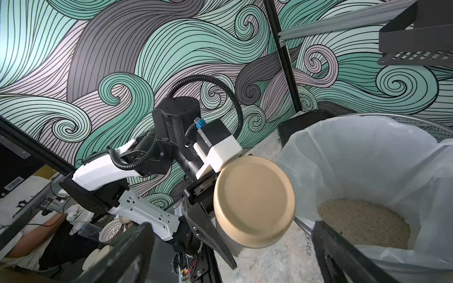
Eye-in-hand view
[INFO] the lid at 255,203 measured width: 7.8 centimetres
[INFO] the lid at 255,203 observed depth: 14.5 centimetres
